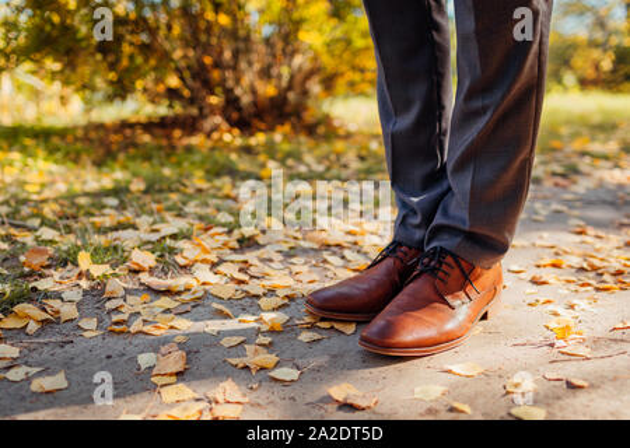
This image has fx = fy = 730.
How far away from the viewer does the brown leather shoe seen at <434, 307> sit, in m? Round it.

About 1.13 meters from the camera.

